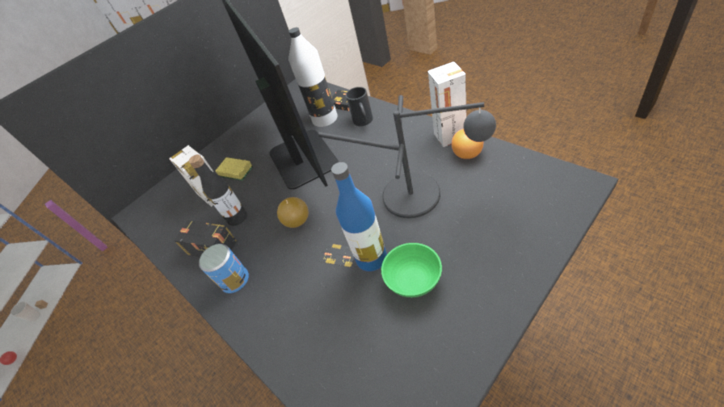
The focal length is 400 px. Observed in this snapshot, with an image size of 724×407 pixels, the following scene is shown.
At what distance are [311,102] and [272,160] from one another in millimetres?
219

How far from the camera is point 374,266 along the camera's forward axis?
90.1cm

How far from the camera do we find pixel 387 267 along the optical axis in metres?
0.88

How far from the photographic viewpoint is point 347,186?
0.73 m

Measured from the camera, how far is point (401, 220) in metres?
0.99

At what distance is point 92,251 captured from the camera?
95.17 inches

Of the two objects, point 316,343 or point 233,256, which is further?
point 233,256

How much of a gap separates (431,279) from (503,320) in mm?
167

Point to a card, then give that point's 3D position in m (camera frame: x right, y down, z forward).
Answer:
(337, 255), at (-0.060, 0.127, 0.963)

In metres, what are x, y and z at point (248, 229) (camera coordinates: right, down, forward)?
(-0.310, 0.072, 1.083)

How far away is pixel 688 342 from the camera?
1.43m

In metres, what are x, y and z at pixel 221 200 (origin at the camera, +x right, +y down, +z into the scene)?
(-0.363, -0.007, 1.026)

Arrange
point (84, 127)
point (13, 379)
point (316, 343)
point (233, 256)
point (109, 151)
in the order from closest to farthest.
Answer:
point (316, 343) → point (233, 256) → point (84, 127) → point (109, 151) → point (13, 379)

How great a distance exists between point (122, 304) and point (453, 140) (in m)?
1.97

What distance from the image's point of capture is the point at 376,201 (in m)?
1.05

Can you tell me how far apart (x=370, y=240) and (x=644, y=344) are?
128.0cm

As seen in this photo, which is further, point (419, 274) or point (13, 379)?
point (13, 379)

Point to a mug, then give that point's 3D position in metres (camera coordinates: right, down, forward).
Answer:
(359, 106), at (-0.006, -0.293, 1.193)

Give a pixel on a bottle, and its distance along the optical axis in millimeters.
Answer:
[358, 221], 777 millimeters

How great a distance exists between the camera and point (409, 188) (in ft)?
3.29
